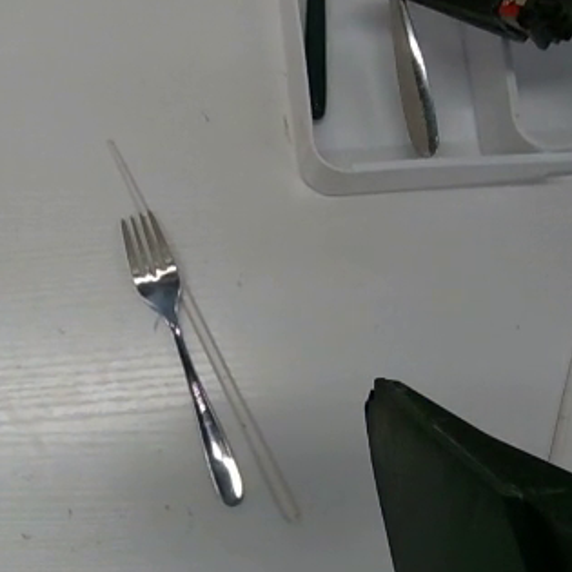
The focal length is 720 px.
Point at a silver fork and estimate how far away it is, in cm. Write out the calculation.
Location: (149, 256)
Opposite edges: (136, 215), (233, 506)
Size in pixels = √((233 - 136)² + (506 - 215)²) = 307 px
True size ≈ 16.7 cm
Depth = focal length × true size / size in pixels = 720 × 16.7 / 307 = 39.2 cm
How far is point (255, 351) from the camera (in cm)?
38.9
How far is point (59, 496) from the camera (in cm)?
37.8
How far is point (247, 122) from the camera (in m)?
0.407
